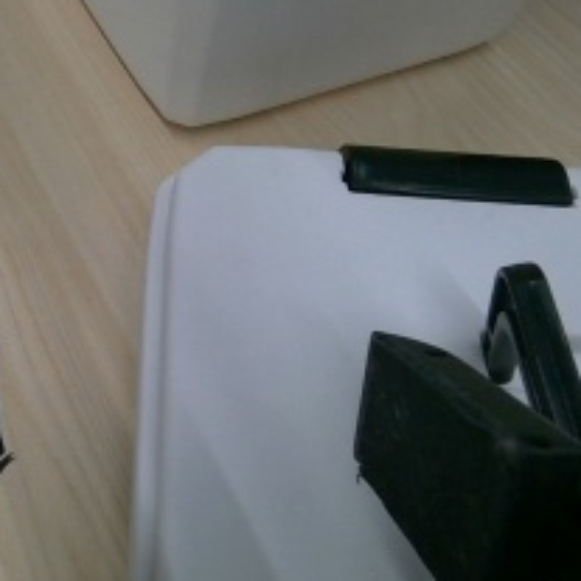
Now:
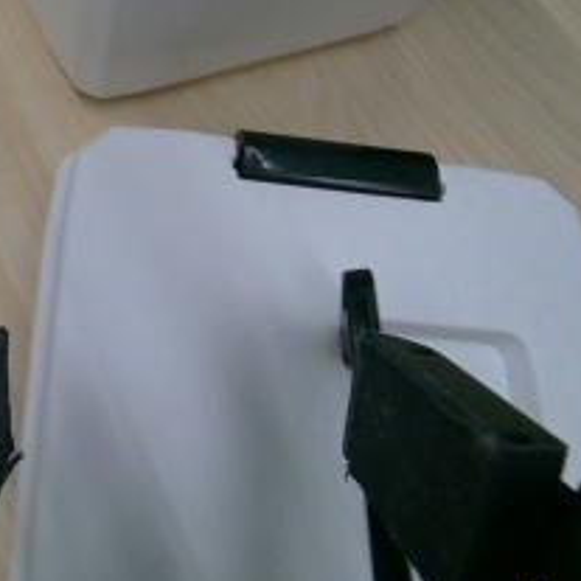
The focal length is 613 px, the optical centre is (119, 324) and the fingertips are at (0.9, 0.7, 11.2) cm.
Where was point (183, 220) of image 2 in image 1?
[295, 236]
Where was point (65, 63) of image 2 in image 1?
[154, 95]
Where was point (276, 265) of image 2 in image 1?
[397, 278]
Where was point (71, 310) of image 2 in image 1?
[184, 329]
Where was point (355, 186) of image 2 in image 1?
[477, 195]
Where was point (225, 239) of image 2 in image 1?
[342, 254]
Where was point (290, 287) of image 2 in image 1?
[416, 301]
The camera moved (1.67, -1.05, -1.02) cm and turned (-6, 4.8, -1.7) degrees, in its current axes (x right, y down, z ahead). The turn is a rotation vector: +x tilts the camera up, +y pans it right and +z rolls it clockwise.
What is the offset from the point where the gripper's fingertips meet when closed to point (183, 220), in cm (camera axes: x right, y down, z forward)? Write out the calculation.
Same point in image 1: (295, 236)
Lens distortion: small
Without the rotation = (295, 236) rotated by (6, -4.8, 1.7) degrees = (247, 176)
Shift in x = 247 − 183 = 64 px
Pixels from centre = 247 − 119 = 128 px
Depth = (focal length × move right − pixels from centre × move ahead) ÷ shift = (613 × 1.67 − 128 × (-1.02)) ÷ 64 = (1023.71 − (-130.56)) ÷ 64 = 1154.27 ÷ 64 = 18.0 cm
Right of the camera = (x − centre x) × depth ÷ focal length = (183 − 119) × 18.0 ÷ 613 = 1.9 cm
Down from the camera = (y − centre y) × depth ÷ focal length = (220 − 324) × 18.0 ÷ 613 = -3.1 cm
Offset = (right, down, depth) − fingertips = (1.9, -3.1, 18.0) − (0.9, 0.7, 11.2) = (1.0, -3.8, 6.8) cm
Would the fingertips close on that exact spot? no
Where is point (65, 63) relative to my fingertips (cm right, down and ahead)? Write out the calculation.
Same point in image 1: (154, 95)
Lens distortion: small
Without the rotation = (154, 95) rotated by (6, -4.8, 1.7) degrees = (111, 19)
Shift in x = 111 − 65 = 46 px
Pixels from centre = 111 − 119 = -8 px
Depth = (focal length × move right − pixels from centre × move ahead) ÷ shift = (613 × 1.67 − (-8) × (-1.02)) ÷ 46 = (1023.71 − 8.16) ÷ 46 = 1015.55 ÷ 46 = 22.1 cm
Right of the camera = (x − centre x) × depth ÷ focal length = (65 − 119) × 22.1 ÷ 613 = -1.9 cm
Down from the camera = (y − centre y) × depth ÷ focal length = (63 − 324) × 22.1 ÷ 613 = -9.4 cm
Offset = (right, down, depth) − fingertips = (-1.9, -9.4, 22.1) − (0.9, 0.7, 11.2) = (-2.8, -10.1, 10.9) cm
Would the fingertips close on that exact spot? no
